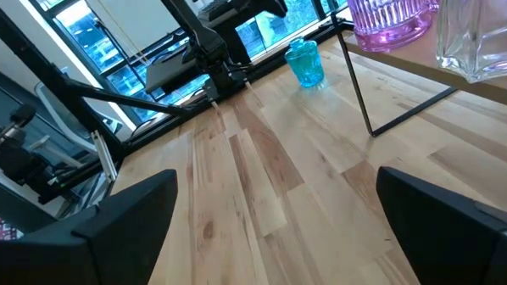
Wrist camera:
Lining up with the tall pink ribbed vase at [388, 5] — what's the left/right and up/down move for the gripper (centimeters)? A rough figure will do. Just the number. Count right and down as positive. [+10, -8]
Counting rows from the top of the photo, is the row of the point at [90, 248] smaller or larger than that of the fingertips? larger
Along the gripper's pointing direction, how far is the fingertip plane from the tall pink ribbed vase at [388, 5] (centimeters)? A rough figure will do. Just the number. 16
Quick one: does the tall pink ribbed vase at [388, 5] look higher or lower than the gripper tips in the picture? higher
